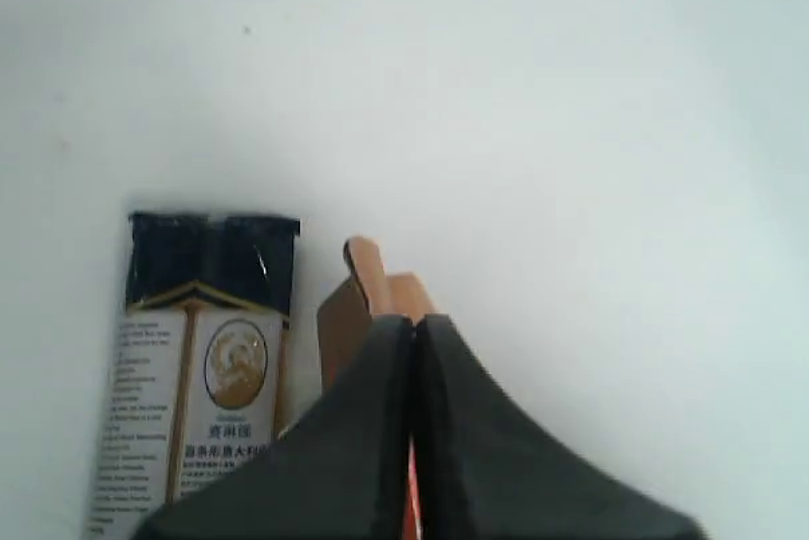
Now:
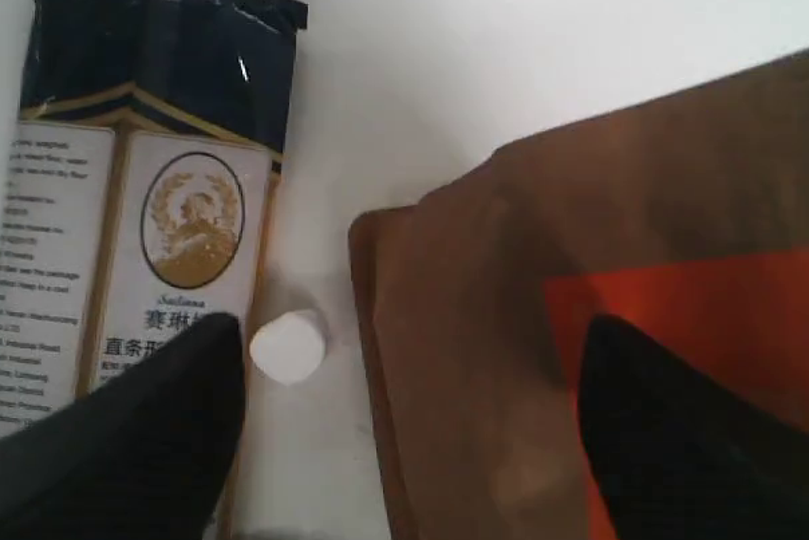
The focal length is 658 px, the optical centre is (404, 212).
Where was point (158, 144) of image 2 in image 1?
[213, 316]
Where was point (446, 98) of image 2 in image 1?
[393, 268]
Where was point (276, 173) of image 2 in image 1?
[286, 328]
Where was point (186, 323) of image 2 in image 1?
[234, 433]
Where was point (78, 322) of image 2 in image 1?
[167, 438]
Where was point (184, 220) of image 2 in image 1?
[230, 364]
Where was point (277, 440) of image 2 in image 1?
hidden
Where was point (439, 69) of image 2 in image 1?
[387, 250]
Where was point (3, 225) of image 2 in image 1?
[116, 381]
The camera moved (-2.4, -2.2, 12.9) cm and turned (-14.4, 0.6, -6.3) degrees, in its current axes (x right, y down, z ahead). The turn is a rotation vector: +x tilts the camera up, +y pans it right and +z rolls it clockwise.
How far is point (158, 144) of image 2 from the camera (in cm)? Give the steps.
In image 1: (213, 316)
Lens distortion: small
With the camera's turn undone = (213, 316) rotated by (14.4, -0.6, 6.3) degrees = (205, 128)
Parallax in x = 205 - 158 = 47 px
Pixels from centre = 205 - 404 = -199 px
Depth = (focal length * move right - pixels from centre * move ahead) / parallax = (658 * (-2.4) - (-199) * 12.9) / 47 = (-1579.2 - (-2567.1)) / 47 = 987.9 / 47 = 21.0 cm
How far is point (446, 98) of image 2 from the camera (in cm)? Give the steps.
In image 1: (393, 268)
Lens distortion: small
With the camera's turn undone = (393, 268) rotated by (14.4, -0.6, 6.3) degrees = (389, 100)
Parallax in x = 389 - 446 = -57 px
Pixels from centre = 389 - 404 = -15 px
Depth = (focal length * move right - pixels from centre * move ahead) / parallax = (658 * (-2.4) - (-15) * 12.9) / (-57) = (-1579.2 - (-193.5)) / (-57) = -1385.7 / (-57) = 24.3 cm
